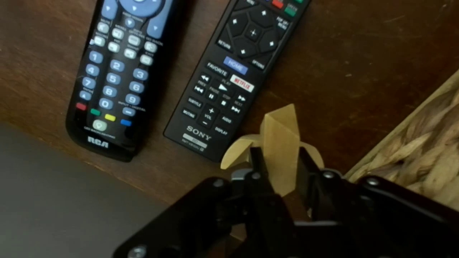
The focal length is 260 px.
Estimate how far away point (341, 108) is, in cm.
19.7
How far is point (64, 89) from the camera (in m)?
0.190
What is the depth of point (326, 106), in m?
0.197
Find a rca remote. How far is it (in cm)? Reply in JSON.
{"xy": [259, 22], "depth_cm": 16.4}
